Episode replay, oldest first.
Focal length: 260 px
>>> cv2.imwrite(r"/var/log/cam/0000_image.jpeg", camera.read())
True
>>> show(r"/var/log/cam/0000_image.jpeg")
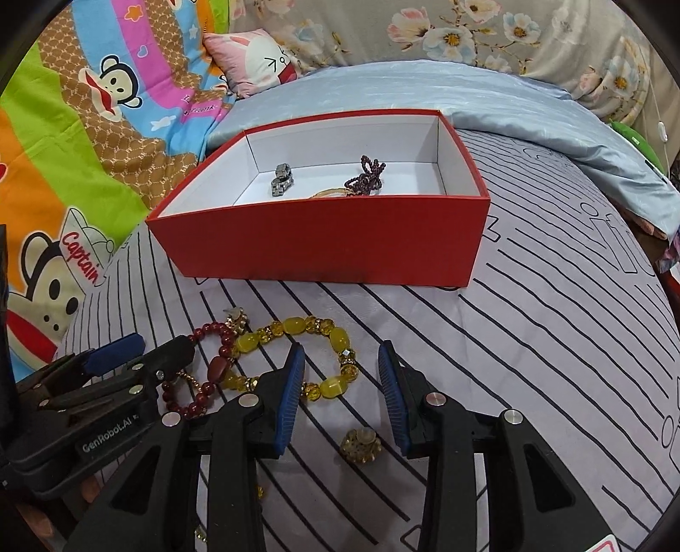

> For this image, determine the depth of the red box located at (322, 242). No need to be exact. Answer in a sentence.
The red box located at (322, 242) is at a depth of 14 centimeters.
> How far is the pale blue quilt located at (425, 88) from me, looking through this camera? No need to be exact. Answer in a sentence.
The distance between the lens and the pale blue quilt located at (425, 88) is 45 centimeters.
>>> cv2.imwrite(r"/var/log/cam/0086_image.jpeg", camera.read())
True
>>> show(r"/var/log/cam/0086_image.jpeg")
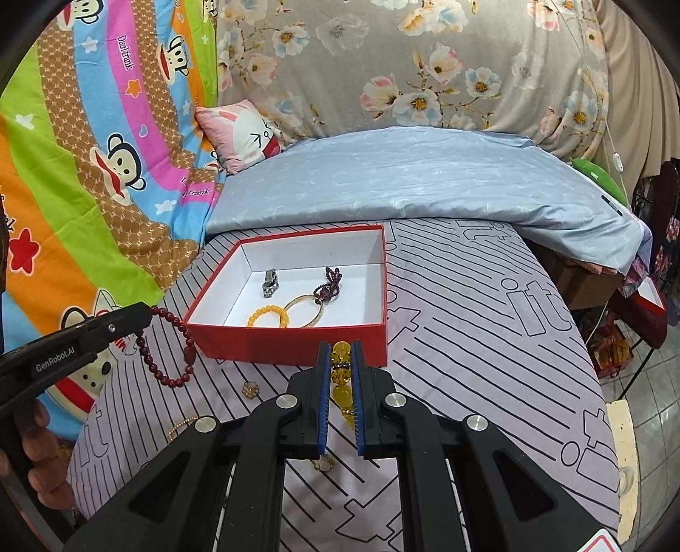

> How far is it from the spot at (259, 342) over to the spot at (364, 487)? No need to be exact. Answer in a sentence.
Measured point to point, the spot at (259, 342) and the spot at (364, 487) are 17 centimeters apart.
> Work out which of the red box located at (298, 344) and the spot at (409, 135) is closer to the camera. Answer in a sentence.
Between the red box located at (298, 344) and the spot at (409, 135), the one closer to the camera is the red box located at (298, 344).
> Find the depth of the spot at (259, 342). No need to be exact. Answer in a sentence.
Seen from the camera, the spot at (259, 342) lies at a depth of 26 centimeters.
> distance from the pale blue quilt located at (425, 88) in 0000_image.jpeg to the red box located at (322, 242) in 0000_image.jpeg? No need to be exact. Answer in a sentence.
A straight line from the pale blue quilt located at (425, 88) in 0000_image.jpeg to the red box located at (322, 242) in 0000_image.jpeg would be 56 centimeters long.
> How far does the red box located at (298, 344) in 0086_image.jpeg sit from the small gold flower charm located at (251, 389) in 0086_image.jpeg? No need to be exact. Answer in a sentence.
The small gold flower charm located at (251, 389) in 0086_image.jpeg and the red box located at (298, 344) in 0086_image.jpeg sit about 8 centimeters from each other.
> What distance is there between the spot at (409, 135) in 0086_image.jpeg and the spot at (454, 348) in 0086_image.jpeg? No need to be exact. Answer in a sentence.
The spot at (454, 348) in 0086_image.jpeg lies at a distance from the spot at (409, 135) in 0086_image.jpeg of about 102 centimeters.
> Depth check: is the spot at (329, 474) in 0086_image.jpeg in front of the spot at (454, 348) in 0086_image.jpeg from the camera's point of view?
Yes
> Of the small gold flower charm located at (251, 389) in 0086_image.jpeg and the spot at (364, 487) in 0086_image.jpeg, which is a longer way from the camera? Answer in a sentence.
Between the small gold flower charm located at (251, 389) in 0086_image.jpeg and the spot at (364, 487) in 0086_image.jpeg, the one lying at greater depth is the small gold flower charm located at (251, 389) in 0086_image.jpeg.
